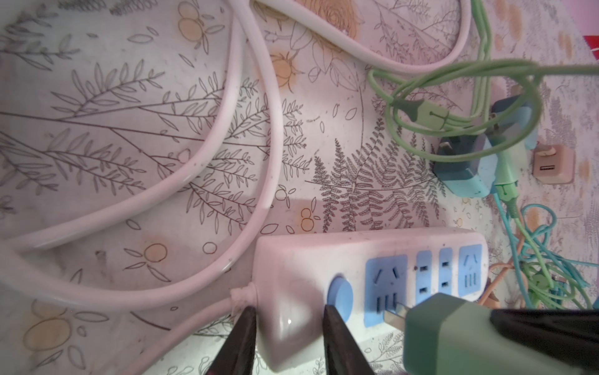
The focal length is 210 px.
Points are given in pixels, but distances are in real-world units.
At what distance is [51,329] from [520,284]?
0.38m

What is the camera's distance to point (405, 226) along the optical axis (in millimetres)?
161

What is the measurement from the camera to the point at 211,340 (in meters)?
0.10

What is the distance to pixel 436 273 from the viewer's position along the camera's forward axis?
0.13 m

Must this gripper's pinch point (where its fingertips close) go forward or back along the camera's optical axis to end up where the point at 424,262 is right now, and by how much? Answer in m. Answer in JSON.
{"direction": "forward", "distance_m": 0.027}

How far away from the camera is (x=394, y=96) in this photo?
14.6 cm

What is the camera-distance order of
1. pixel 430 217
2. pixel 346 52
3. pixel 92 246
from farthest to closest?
1. pixel 430 217
2. pixel 346 52
3. pixel 92 246

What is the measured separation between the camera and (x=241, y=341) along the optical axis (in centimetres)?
6.7

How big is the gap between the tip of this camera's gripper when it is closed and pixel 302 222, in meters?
0.04

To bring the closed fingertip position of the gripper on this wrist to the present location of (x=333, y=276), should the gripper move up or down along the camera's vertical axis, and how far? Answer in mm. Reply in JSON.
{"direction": "up", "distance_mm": 17}

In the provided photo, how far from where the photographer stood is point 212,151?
96 mm

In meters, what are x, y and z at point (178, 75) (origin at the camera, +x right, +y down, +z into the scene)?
(-0.051, -0.050, 0.094)

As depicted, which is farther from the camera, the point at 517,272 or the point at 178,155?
the point at 517,272

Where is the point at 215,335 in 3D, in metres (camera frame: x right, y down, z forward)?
(-0.037, 0.064, 0.101)

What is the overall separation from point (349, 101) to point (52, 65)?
0.14 m

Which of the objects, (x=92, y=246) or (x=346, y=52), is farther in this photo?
(x=346, y=52)

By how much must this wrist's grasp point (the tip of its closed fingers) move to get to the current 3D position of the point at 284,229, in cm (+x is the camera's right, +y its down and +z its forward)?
(-0.4, -3.2, 2.2)

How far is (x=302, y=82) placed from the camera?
12.2cm

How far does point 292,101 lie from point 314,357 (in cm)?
11.8

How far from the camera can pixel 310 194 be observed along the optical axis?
12.5 centimetres

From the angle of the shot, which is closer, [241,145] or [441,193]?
[241,145]

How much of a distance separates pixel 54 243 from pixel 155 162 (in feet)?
0.14

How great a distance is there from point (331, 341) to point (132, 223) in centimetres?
8.9

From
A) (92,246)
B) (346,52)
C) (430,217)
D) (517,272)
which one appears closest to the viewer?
(92,246)

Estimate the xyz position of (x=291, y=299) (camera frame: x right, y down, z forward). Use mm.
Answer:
(0, 39, 83)

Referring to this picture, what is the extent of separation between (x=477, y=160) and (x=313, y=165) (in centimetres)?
13.2

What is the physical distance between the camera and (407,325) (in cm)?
8.7
